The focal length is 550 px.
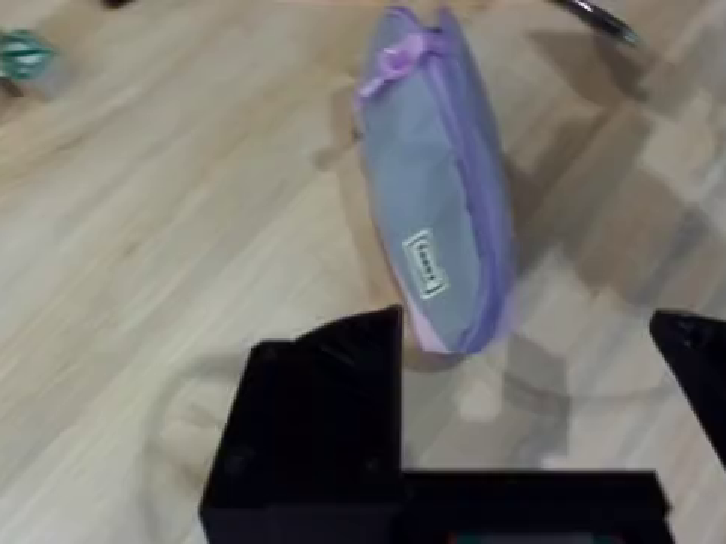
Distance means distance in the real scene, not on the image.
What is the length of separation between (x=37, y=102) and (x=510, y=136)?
341mm

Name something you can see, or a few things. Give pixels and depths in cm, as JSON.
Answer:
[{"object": "pouch", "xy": [433, 197], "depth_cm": 32.3}]

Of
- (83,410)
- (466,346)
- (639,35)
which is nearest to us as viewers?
(466,346)

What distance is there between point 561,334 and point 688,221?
0.470 ft

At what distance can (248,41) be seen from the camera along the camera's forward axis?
0.426m

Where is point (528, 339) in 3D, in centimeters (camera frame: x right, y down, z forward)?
(11.8, 4.8, 38.2)

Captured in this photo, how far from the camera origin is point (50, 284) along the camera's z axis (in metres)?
0.371

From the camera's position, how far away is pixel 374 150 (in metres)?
0.357

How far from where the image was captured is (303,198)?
39.7cm

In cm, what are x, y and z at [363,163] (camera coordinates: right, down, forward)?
(0.1, -7.9, 40.6)

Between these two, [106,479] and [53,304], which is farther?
[53,304]

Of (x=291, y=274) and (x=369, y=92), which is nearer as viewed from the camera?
(x=369, y=92)

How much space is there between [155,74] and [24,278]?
0.549 ft

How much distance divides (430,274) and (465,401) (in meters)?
0.098

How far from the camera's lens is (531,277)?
1.291ft

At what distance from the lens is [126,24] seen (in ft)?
1.389

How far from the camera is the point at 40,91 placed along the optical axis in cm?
39.1

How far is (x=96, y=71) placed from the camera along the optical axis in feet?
1.352
